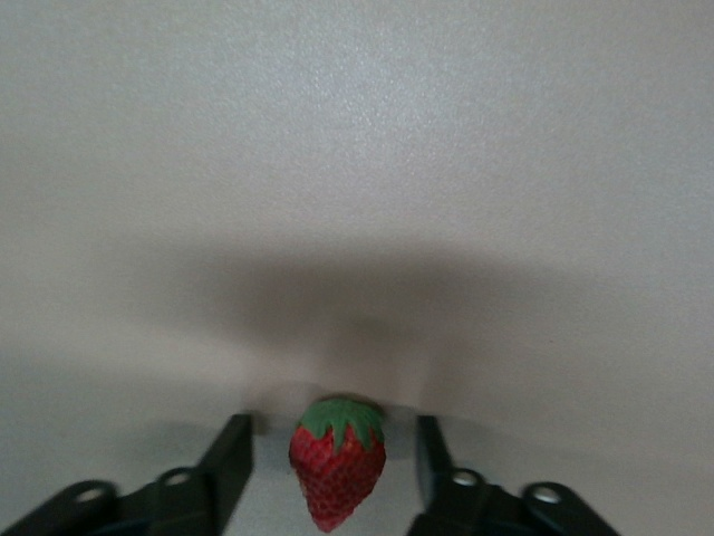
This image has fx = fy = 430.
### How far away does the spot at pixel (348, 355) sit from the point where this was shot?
The depth is 15 cm.

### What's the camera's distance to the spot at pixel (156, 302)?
It's about 15 cm away.

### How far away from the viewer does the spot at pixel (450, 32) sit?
About 13 cm from the camera.

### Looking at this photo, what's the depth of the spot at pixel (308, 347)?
About 15 cm from the camera.

